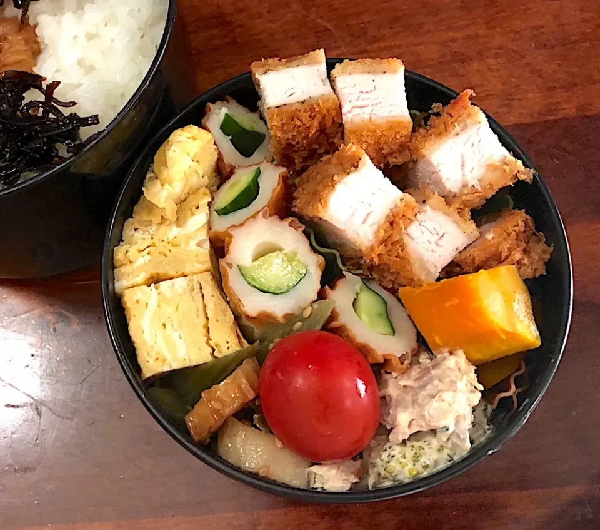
**The brown braised vegetable at column 223, row 401: how long?**
2.3 centimetres

**Is the black food container at column 540, row 288 small enough across to fit a 20 centimetres opening? True or false?**
True

**I want to know how far the sliced cucumber at column 274, row 272 is from the camera.**
26.3 centimetres

**How far does the kabocha pumpkin piece at column 475, row 314 lie from the point of view of this shot?**
24.9 centimetres

**how wide the cherry tomato at column 319, row 396 is?**
2.6 centimetres

